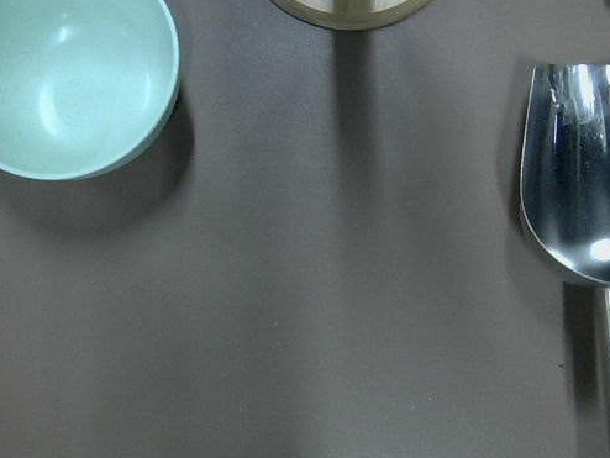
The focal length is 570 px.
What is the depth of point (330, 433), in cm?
33.7
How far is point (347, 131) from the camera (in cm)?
36.3
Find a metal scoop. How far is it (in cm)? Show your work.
Pixel: (608, 182)
Edges: (606, 66), (606, 396)
Size in the image = 396 - 66 = 330 px
Real size ~ 19.7 cm
Depth = focal length * real size / size in the image = 570 * 19.7 / 330 = 34.0 cm
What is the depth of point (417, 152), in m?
0.359
